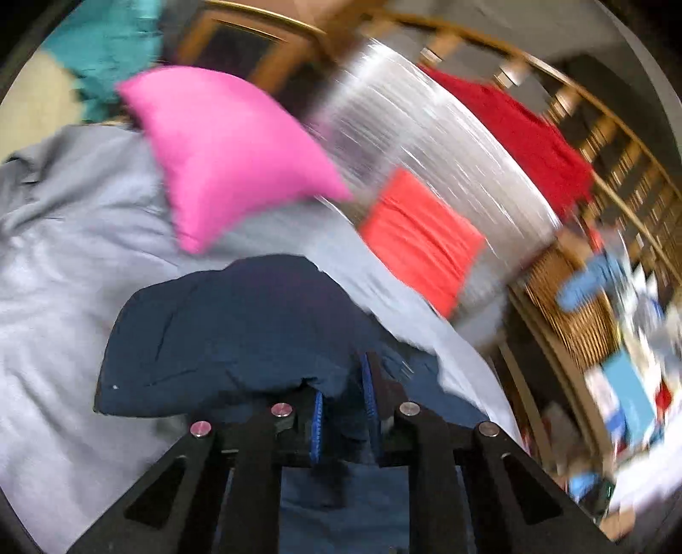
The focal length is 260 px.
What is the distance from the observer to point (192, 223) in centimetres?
29.4

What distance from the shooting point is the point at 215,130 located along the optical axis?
0.904 feet

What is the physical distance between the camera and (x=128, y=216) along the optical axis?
0.894 ft

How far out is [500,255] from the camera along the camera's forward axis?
2.963 feet

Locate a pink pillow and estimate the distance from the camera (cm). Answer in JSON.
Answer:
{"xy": [230, 154], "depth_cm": 28.7}

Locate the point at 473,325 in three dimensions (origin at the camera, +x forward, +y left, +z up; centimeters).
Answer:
(113.5, -63.0, -15.5)

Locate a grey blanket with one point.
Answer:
(64,264)

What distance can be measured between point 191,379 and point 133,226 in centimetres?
31.8

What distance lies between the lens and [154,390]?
8.5 cm

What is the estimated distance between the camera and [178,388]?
8.9cm

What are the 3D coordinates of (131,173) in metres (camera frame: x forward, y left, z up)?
(0.287, 0.340, 0.192)

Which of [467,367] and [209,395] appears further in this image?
[467,367]

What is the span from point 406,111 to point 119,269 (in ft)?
2.944

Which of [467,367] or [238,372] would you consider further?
[467,367]

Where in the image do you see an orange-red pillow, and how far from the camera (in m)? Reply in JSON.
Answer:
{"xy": [422, 239], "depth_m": 0.807}

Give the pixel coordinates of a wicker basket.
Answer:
(584,334)

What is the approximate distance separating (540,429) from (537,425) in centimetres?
2.3

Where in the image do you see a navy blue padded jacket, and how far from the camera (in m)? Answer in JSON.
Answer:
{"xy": [222, 333], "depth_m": 0.103}

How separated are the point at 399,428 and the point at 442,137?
0.942 m

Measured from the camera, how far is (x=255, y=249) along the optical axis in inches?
16.90

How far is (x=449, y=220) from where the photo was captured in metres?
0.848

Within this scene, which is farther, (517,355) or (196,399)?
(517,355)

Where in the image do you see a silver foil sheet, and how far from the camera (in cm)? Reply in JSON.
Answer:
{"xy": [426, 128], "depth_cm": 73.2}
